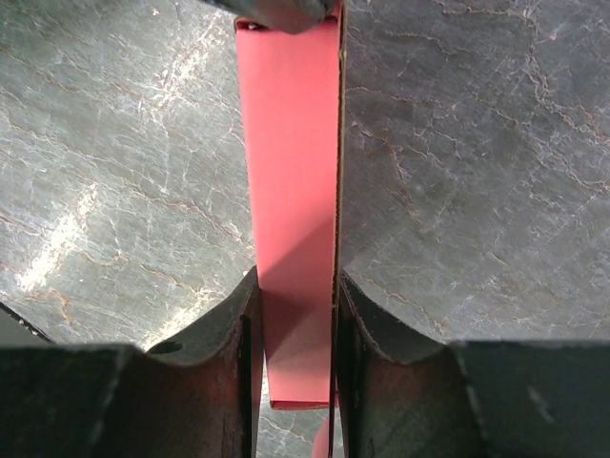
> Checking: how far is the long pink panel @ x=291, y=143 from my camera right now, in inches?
3.7 in.
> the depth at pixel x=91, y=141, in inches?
7.5 in.
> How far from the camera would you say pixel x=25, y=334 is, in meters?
0.256 m.
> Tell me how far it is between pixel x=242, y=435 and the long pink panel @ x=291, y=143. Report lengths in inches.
2.6 in.
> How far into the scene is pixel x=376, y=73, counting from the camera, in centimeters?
16.1 cm.
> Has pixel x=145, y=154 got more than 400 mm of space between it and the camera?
No.
